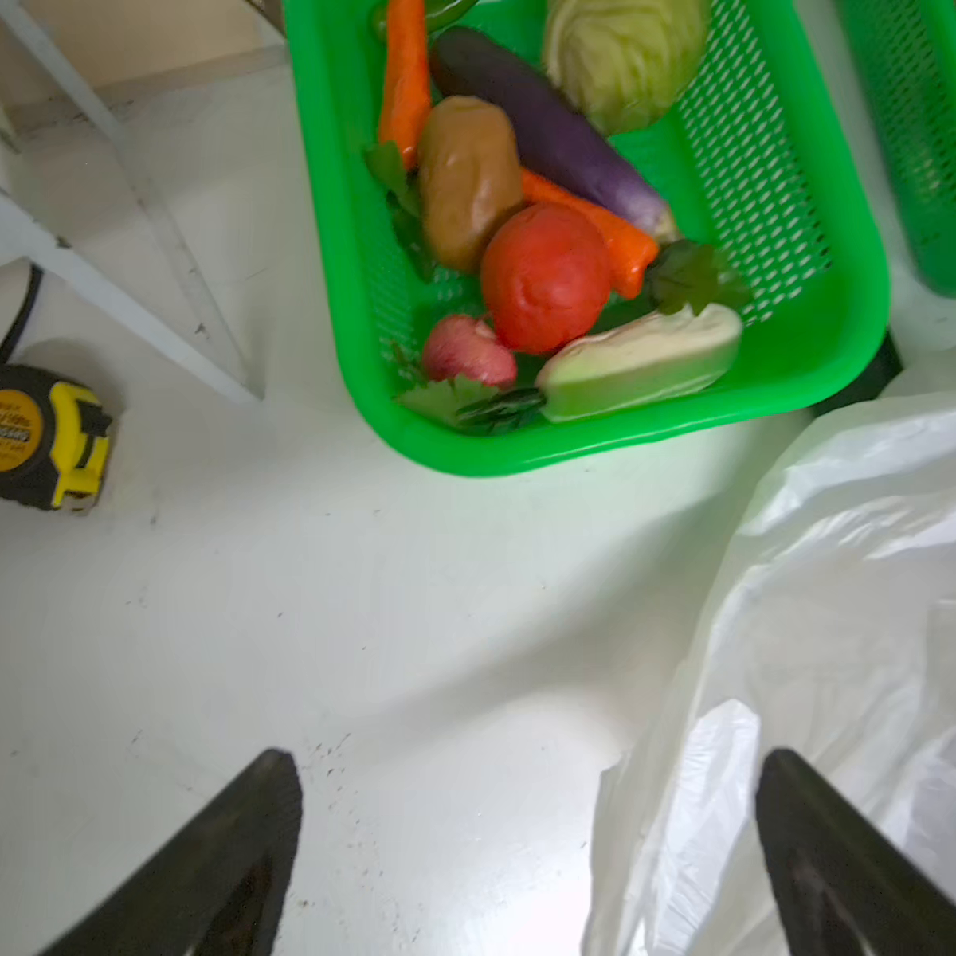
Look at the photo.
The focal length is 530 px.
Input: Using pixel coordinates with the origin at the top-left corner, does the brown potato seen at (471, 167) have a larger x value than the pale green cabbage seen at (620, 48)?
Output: no
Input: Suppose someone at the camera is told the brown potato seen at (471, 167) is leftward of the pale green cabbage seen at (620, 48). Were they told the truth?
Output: yes
